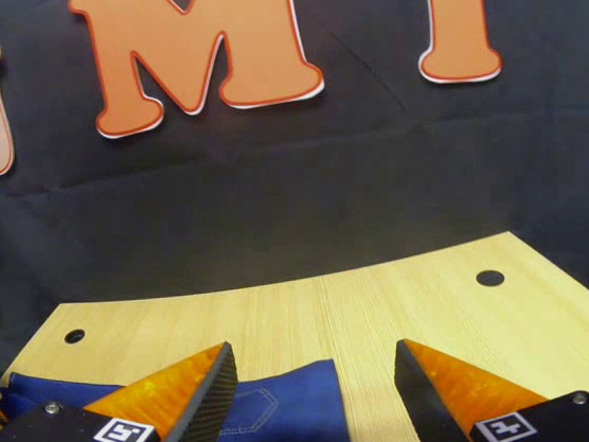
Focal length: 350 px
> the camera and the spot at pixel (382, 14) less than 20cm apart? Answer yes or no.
no
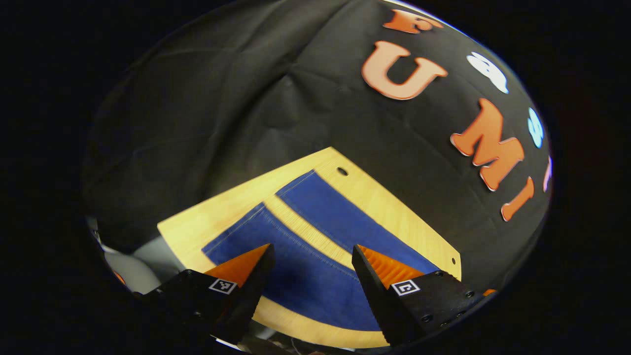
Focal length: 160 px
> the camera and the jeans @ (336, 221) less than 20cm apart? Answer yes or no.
no
